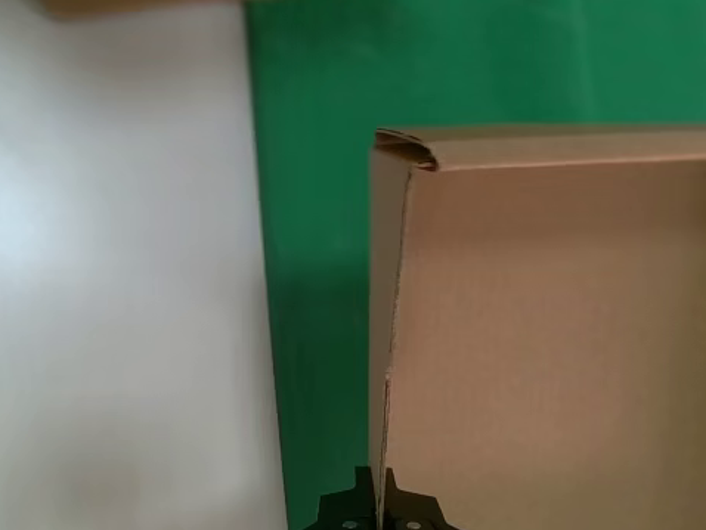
What's the distance to the point at (74,324) from the camera position?
Around 0.248 m.
How far is the point at (133,318) from me, looking through this camera?
Around 0.261 m.
More than 0.5 m between the camera and the point at (93,344)? Yes or no?
No.
What's the 3D distance the point at (231,359) to the point at (58,468)?
Around 0.089 m.
